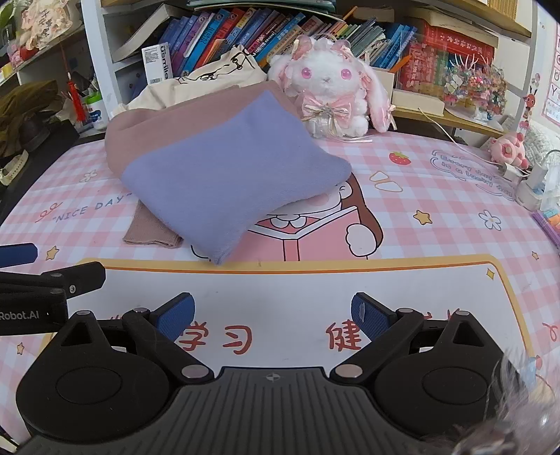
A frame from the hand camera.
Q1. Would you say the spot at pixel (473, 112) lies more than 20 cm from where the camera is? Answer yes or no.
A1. Yes.

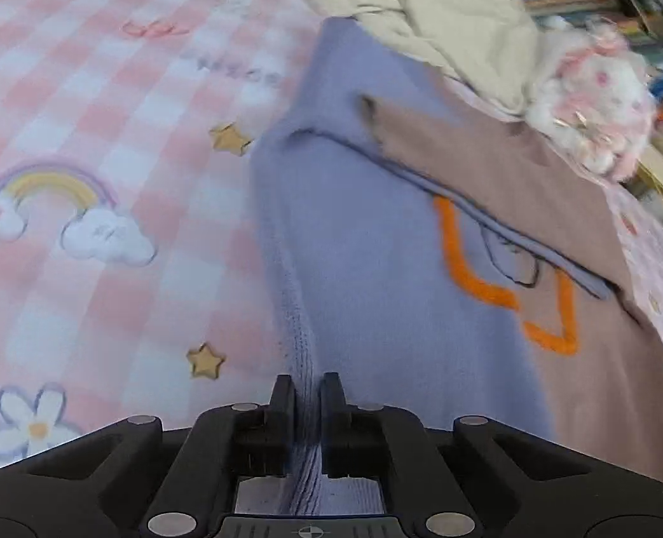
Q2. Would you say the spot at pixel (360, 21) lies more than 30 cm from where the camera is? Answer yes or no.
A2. Yes.

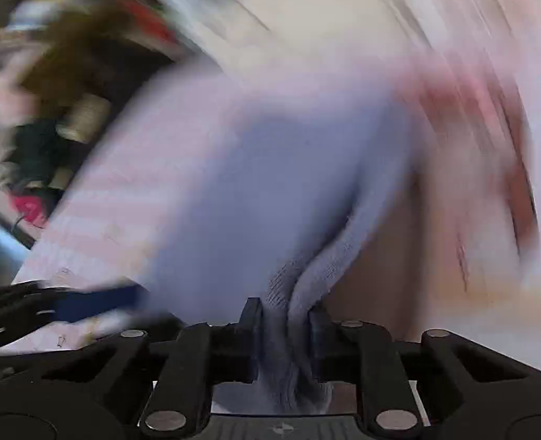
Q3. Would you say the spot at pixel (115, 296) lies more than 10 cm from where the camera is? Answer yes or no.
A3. Yes.

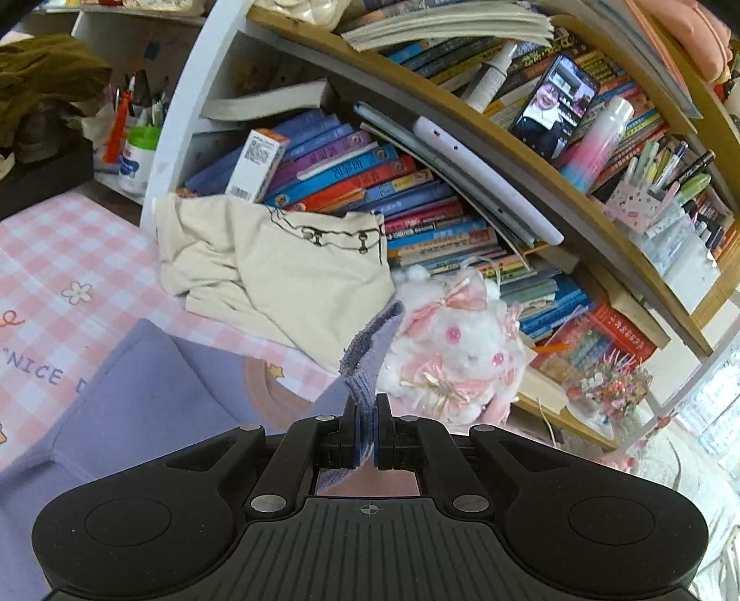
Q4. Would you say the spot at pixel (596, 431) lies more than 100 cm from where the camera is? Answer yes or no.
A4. No.

